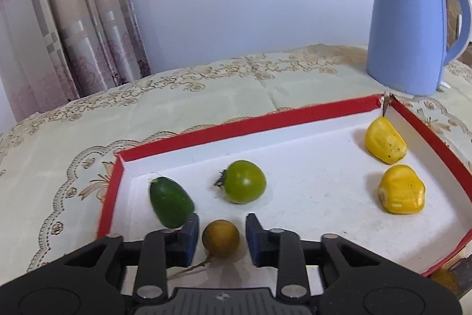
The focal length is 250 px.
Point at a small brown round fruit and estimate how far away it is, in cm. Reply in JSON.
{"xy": [221, 239], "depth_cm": 15.9}
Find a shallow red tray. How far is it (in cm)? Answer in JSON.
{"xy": [289, 112], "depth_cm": 24.5}
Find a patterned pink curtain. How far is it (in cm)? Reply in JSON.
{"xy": [69, 17], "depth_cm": 59.2}
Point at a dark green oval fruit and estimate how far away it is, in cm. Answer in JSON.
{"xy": [170, 203], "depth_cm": 18.5}
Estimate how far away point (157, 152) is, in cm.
24.7
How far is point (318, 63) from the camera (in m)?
0.423
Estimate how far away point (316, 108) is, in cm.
24.6
